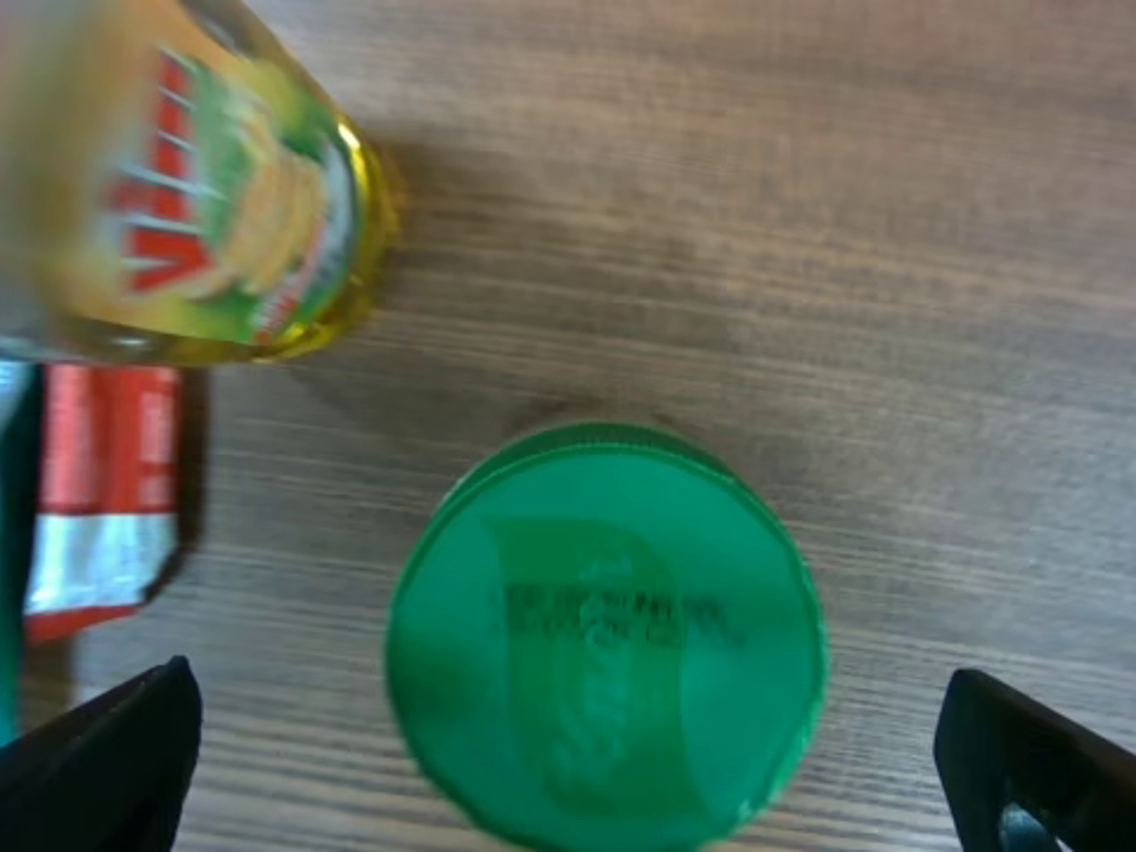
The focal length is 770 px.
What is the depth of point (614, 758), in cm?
11.4
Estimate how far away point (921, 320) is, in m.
0.19
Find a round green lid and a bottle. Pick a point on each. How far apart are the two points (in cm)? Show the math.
Round green lid: at (609, 635), depth: about 11.3 cm
Bottle: at (105, 166), depth: about 8.8 cm
Difference across the image: about 8.5 cm
Depth difference = 11.3 - 8.8 = 2.5 cm
Straight-line distance = sqrt(difference across the image^2 + depth difference^2) = sqrt(8.5^2 + 2.5^2) = 8.9 cm
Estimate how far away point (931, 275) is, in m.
0.19
